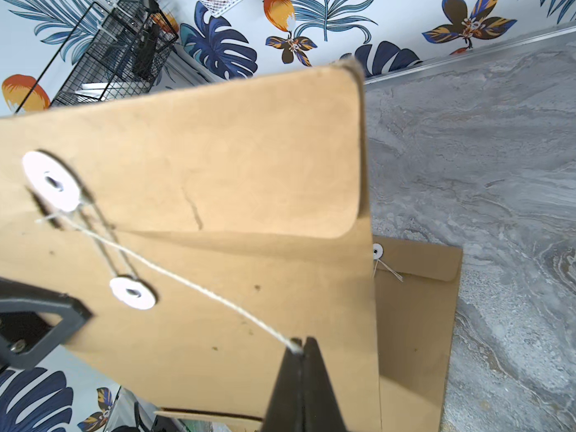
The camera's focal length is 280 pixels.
Determine the lateral and vertical displacement of the end effector required to align it with the white disc at (x=53, y=181) in the gripper's frame. Answer in centimeters. Roughly is fine. Don't use digits.
Answer:
Ten centimetres left, four centimetres up.
How far in the gripper's pointing direction does the white disc at (x=53, y=181) lie beyond the fingertips in centimeters? Roughly is fine. Don't use digits.
Answer:
Four centimetres.
